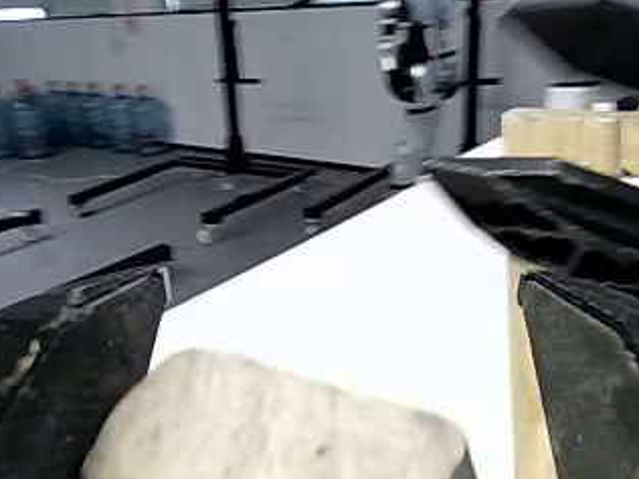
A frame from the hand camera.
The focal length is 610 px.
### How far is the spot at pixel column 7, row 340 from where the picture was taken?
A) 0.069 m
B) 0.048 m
A) 0.069 m

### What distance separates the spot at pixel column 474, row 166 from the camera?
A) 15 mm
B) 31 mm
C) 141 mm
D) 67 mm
C) 141 mm

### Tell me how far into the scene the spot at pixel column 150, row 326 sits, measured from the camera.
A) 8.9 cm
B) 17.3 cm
A) 8.9 cm

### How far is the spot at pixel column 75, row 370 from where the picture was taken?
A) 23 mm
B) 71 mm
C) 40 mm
B) 71 mm

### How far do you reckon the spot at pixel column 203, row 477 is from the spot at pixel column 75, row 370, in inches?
0.8 in.

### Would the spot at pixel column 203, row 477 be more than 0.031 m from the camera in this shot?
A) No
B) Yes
B) Yes

